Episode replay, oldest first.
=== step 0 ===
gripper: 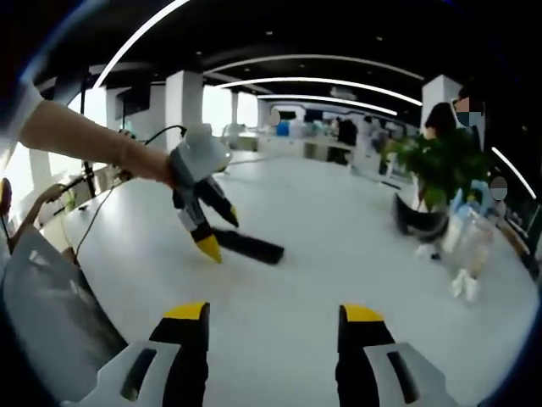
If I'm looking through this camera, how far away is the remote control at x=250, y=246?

12.2 in

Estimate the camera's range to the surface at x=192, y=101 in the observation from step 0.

117.8 in

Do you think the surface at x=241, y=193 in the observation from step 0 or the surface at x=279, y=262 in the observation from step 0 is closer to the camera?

the surface at x=279, y=262 in the observation from step 0

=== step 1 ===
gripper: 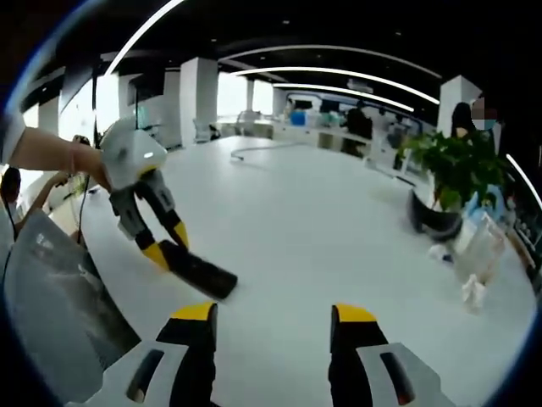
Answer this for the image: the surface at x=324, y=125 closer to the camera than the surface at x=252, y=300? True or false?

false

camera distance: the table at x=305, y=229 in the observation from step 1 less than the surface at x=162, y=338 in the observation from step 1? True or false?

false

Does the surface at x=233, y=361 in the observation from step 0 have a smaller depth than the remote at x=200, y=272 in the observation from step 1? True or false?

true

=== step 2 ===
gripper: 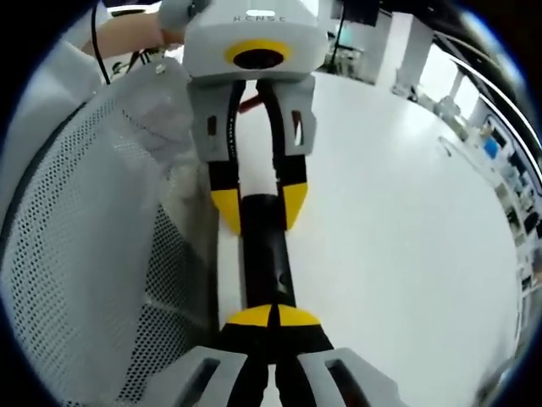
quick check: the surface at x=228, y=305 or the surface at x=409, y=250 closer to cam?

the surface at x=228, y=305

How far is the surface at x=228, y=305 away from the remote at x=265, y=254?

2.1 in

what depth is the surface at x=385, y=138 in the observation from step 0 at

95.6 in

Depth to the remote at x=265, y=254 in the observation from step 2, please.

6.0 in

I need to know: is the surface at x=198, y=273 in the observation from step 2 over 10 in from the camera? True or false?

false

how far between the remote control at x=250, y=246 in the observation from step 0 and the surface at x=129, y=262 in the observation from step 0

9.3 in

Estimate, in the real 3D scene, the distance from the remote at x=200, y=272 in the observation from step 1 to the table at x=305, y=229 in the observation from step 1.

8.1 in

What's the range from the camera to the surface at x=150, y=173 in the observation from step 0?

8.6 in

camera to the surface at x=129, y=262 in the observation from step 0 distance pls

9.9 in

